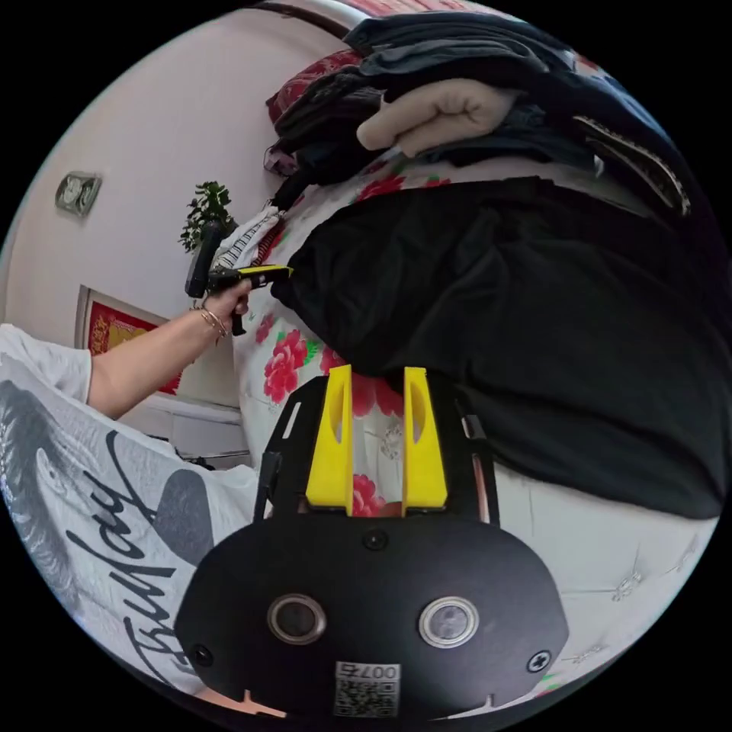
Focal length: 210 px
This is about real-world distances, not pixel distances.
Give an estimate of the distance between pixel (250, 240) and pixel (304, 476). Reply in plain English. Around 0.824 m.
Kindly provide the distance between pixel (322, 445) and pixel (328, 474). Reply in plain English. Roughly 0.012 m.
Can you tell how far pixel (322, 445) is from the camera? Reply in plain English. Around 0.076 m.
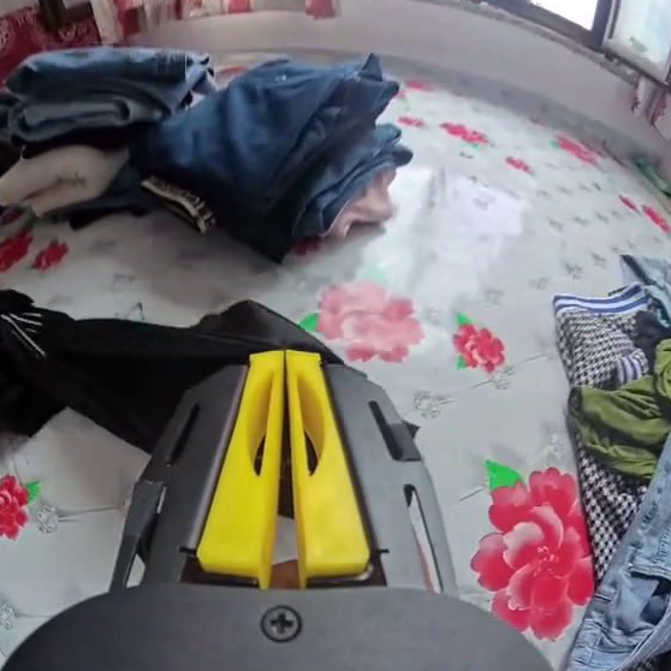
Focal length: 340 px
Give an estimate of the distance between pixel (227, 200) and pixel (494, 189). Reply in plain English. Around 0.579 m.
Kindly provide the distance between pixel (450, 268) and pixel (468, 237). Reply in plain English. Roughly 0.098 m.
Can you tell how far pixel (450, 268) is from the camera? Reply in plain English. Around 0.508 m.
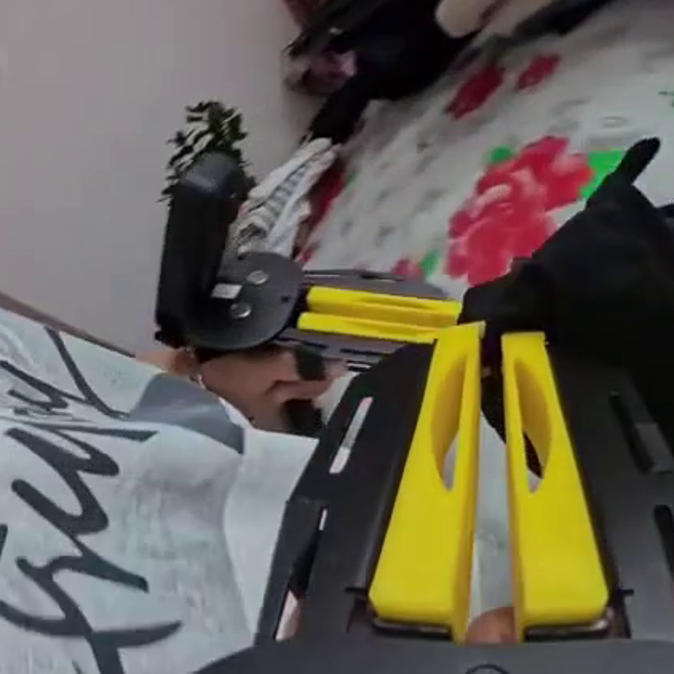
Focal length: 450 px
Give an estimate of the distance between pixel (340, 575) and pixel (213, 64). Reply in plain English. Around 1.872 m.
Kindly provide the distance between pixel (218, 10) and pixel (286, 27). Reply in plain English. Roughly 0.287 m.
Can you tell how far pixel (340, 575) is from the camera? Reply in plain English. Around 0.066 m.
